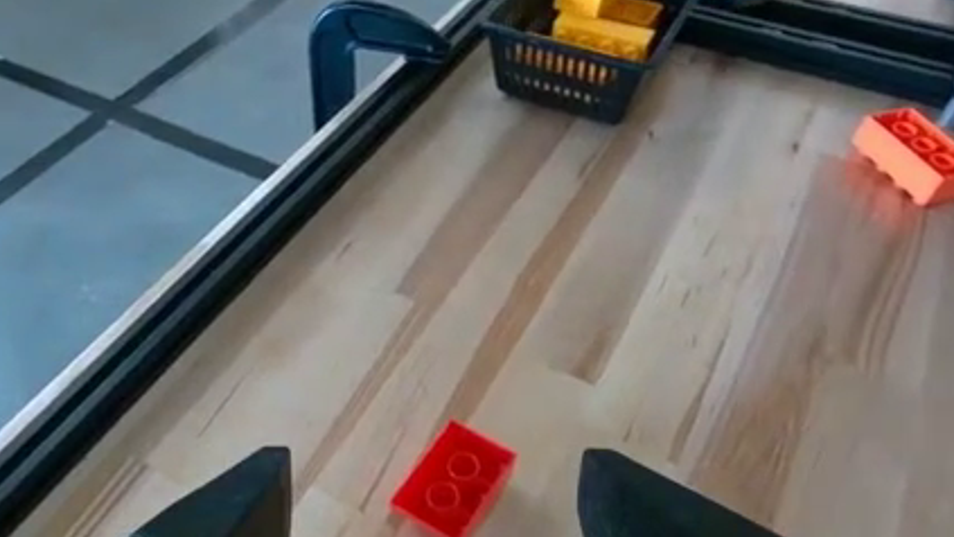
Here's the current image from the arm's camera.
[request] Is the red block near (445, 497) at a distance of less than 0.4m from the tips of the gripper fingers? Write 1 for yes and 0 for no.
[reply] 1
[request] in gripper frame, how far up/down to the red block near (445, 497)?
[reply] 0.096m down
